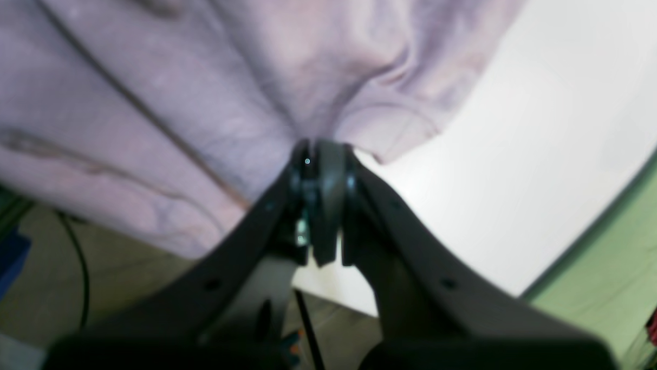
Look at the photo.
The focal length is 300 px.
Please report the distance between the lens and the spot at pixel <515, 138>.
20.6cm.
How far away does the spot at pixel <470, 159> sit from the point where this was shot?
20.1cm.
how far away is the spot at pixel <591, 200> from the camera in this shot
26.7cm.
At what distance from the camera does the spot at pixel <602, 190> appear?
26.4cm.
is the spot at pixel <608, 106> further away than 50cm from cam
No.
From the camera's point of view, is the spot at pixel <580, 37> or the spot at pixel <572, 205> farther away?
The spot at pixel <572, 205>.
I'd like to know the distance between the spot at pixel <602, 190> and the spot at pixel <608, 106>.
8.6cm.
